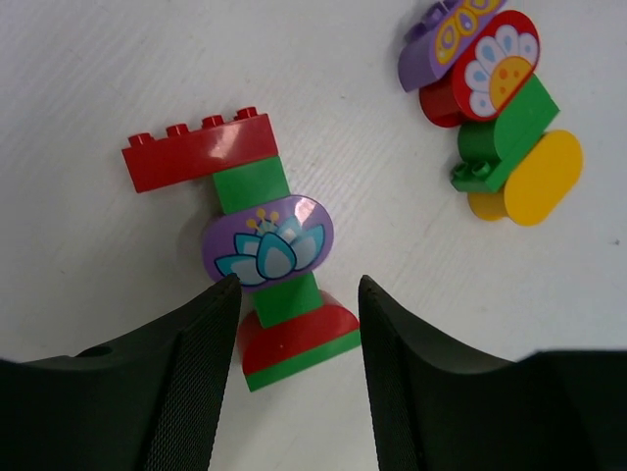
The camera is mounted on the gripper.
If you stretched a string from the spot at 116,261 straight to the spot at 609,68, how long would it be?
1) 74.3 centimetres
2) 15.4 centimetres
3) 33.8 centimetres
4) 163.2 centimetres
3)
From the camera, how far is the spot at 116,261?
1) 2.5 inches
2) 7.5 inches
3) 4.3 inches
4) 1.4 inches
2)
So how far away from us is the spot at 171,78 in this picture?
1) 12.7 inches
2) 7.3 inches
2)
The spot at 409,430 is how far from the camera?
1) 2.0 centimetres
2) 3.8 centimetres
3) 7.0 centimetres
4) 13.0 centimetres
3)
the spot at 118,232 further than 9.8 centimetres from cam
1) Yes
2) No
1)
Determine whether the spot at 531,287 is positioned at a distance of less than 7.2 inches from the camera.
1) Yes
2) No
2)
